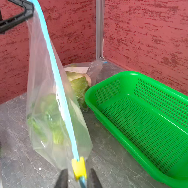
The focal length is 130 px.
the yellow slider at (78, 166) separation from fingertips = 8 millimeters
